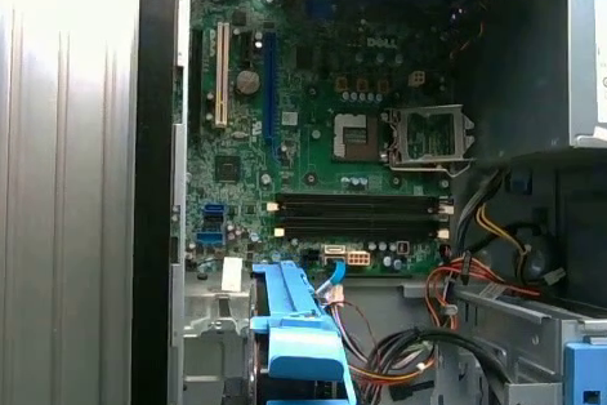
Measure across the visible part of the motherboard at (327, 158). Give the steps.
Physical size ≈ 22.5 cm
Endpoints: (322, 268), (334, 8)
Size in the image = √((334 - 322)² + (268 - 8)²) = 260 px
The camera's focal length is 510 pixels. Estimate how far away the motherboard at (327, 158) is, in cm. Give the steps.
Distance from the camera = focal length · physical size / size in the image = 510 · 22.5 / 260 = 44.1 cm
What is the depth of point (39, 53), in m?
0.43
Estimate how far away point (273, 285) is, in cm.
19.0
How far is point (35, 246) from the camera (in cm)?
43.1
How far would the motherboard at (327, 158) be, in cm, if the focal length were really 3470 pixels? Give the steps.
Distance from the camera = focal length · physical size / size in the image = 3470 · 22.5 / 260 = 300.3 cm
